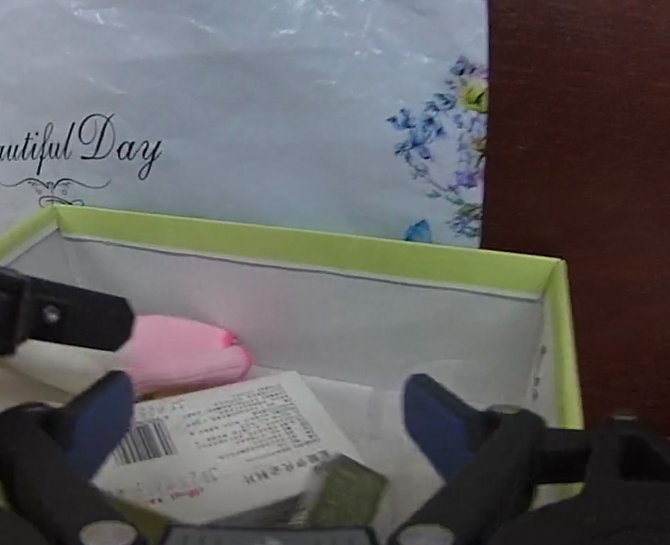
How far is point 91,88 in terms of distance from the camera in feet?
0.839

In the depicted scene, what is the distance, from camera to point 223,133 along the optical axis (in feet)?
0.817

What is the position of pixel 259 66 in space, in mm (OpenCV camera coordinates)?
(-33, -93, 231)

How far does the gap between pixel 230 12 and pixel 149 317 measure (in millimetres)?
168

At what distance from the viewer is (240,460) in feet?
0.680

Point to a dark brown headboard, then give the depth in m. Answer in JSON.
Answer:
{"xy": [652, 141], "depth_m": 0.201}

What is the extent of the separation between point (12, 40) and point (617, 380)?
385 mm

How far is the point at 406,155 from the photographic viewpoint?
0.233 m

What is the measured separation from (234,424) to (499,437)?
156 mm

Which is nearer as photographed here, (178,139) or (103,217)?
(178,139)

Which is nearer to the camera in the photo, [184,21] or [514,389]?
[184,21]

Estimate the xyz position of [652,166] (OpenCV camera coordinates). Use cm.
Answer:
(14.0, -4.3, 20.5)

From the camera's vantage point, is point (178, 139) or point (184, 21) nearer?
point (184, 21)

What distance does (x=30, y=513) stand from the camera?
0.194 feet

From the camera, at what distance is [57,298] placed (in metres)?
0.142

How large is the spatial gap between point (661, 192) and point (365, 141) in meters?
0.137

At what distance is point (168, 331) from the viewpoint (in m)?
0.278

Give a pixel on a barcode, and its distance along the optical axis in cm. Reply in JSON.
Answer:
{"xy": [147, 441], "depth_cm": 20.5}

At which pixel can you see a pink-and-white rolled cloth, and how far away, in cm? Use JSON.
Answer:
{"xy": [185, 352], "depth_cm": 26.5}

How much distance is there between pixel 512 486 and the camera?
0.240 feet
